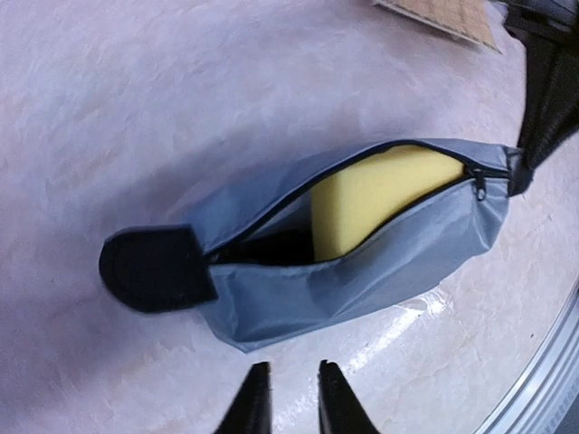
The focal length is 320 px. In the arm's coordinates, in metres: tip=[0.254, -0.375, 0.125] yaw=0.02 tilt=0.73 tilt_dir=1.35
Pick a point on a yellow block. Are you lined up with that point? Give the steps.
Yellow block: pixel (360, 196)
Going straight down, the gripper lands at: (258, 336)
Offset right in the image ≈ 0.032 m
Offset up in the image ≈ 0.065 m
Image right, in the arm's axes = (cos(yaw), sin(yaw)) = (cos(0.02), sin(0.02)) = (1.000, 0.020)
Image up, in the arm's axes = (-sin(yaw), cos(yaw)) = (-0.020, 1.000)
Move = offset right × image right + offset up × image up = 0.032 × (1.000, 0.020) + 0.065 × (-0.020, 1.000) = (0.031, 0.066) m
Target = tip + move = (0.254, -0.375) + (0.031, 0.066) = (0.285, -0.309) m
Length of the move = √(0.031² + 0.066²) = 0.073 m
Lined up (within 0.02 m)? 0.073 ≥ 0.02, so no
